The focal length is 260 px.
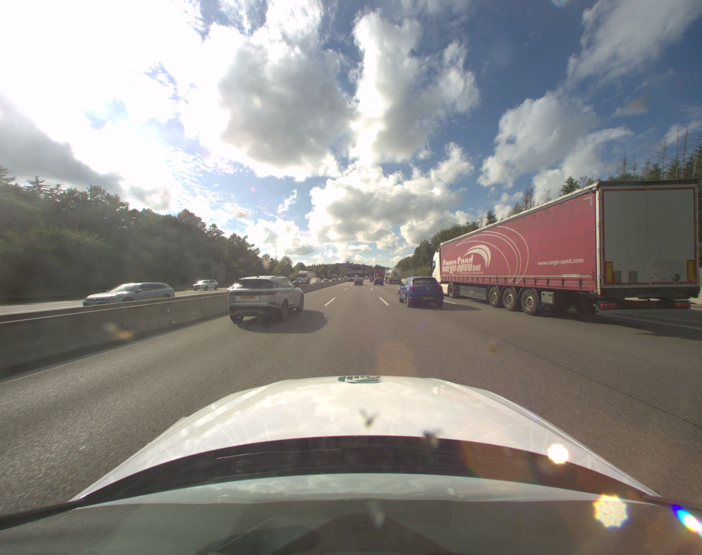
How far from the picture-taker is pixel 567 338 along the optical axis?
6.27 metres

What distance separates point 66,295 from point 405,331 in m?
36.2

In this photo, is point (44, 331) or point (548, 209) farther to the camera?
point (548, 209)

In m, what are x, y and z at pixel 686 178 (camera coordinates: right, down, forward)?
(7.76, -2.25, 6.17)

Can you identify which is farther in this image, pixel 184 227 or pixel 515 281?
pixel 184 227

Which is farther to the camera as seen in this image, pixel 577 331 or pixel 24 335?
pixel 577 331

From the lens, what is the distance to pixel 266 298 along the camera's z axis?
7.86 m

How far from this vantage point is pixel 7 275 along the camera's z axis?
2577 centimetres

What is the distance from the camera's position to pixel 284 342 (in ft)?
20.9

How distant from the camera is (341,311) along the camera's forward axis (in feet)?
39.4

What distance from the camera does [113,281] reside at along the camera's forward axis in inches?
1458

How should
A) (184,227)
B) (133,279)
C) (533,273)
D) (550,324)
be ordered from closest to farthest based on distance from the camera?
(550,324), (533,273), (133,279), (184,227)

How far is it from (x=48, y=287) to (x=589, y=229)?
46.4 meters

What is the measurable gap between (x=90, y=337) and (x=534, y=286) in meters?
13.2

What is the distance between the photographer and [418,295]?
37.8ft

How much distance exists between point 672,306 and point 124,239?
65.4 metres

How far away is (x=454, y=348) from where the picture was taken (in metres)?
5.55

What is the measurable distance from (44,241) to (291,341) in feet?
131

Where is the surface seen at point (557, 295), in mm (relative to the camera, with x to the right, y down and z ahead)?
(6539, 619, 8516)

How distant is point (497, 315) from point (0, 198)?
60187 millimetres

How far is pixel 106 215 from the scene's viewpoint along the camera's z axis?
4819 cm

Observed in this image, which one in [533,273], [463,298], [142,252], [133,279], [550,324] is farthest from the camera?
[142,252]

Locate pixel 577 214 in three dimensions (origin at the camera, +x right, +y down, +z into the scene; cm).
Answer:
(645, -178, 766)
